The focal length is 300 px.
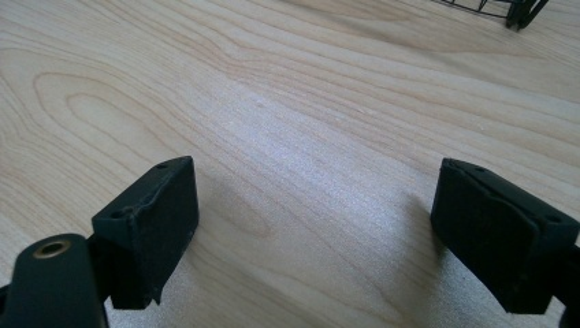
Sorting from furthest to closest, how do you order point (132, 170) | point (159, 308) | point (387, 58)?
1. point (387, 58)
2. point (132, 170)
3. point (159, 308)

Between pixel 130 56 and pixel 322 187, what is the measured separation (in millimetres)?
107

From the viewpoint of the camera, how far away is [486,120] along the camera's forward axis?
12.0 cm

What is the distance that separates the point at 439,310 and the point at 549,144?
81 mm

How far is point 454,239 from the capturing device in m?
0.081

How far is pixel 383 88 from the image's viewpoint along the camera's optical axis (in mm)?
128

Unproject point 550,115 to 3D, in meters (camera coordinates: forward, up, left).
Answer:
(0.121, 0.020, -0.107)

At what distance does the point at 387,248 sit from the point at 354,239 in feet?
0.036

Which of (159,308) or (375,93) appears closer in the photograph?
(159,308)

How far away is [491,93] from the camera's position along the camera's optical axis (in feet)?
0.414

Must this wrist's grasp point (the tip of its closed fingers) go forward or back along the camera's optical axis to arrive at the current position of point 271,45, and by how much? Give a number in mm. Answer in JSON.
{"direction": "forward", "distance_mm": 27}

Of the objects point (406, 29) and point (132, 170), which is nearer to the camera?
point (132, 170)

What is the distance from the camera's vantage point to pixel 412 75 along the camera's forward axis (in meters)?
0.131

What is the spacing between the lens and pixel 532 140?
116 millimetres

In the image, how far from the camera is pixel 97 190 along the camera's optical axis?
0.350ft

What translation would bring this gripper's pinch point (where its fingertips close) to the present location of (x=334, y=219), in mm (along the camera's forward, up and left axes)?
(-11, -12, -7)

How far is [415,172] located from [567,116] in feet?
0.235

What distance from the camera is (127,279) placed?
6.2 cm

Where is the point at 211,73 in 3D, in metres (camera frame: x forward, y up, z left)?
(0.132, 0.040, 0.035)

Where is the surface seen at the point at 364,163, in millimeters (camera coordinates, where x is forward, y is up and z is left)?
(111, 0, -28)

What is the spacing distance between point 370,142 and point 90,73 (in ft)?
0.412

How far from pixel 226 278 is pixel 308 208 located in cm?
3.5

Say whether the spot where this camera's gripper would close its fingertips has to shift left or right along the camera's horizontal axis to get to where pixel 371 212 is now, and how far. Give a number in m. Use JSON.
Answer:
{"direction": "right", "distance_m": 0.019}

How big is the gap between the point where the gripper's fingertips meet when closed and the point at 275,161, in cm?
1.6

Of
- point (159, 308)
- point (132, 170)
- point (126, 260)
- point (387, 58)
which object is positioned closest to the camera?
point (126, 260)

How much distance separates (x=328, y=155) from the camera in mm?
113

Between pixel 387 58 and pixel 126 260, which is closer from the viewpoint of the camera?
pixel 126 260
